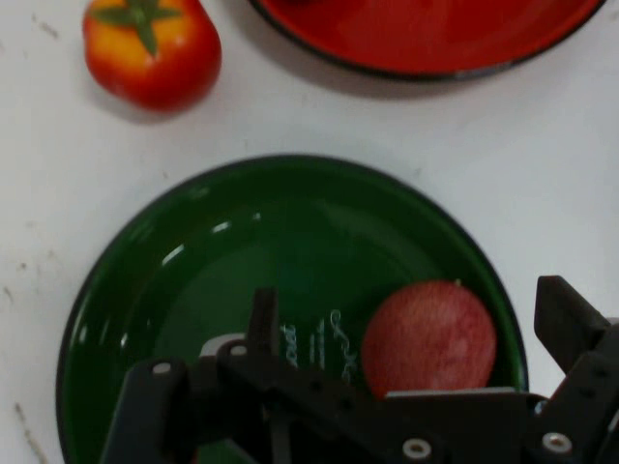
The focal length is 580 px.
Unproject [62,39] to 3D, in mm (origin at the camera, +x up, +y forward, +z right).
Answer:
(122, 373, -156)

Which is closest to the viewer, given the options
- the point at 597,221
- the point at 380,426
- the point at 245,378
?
the point at 380,426

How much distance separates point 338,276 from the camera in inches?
12.23

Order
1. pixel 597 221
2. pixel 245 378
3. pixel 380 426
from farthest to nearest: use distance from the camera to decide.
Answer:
pixel 597 221, pixel 245 378, pixel 380 426

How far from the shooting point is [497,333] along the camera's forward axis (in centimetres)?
26.7

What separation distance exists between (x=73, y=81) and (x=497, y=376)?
0.296 metres

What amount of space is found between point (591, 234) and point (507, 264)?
4.6cm

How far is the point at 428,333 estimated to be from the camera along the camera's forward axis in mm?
249

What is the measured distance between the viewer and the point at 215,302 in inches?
12.31

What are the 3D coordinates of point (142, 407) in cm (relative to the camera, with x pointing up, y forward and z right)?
(-3.4, 11.3, -3.2)

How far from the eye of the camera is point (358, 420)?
0.101m

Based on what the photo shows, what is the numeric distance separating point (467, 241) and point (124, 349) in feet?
0.596

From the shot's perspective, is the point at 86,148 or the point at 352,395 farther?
the point at 86,148

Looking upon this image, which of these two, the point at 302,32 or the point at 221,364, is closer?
the point at 221,364

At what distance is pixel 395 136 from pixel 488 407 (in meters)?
0.242

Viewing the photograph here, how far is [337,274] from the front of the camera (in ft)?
1.020

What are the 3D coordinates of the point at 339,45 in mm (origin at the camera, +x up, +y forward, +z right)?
(109, 343, 17)

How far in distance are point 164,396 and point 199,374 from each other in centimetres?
1.6

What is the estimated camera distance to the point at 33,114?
35.9cm

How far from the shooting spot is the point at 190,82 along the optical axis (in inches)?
12.46

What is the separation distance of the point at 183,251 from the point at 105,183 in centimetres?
7.1

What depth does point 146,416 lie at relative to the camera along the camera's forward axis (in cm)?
11.0

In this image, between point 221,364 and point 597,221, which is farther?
point 597,221
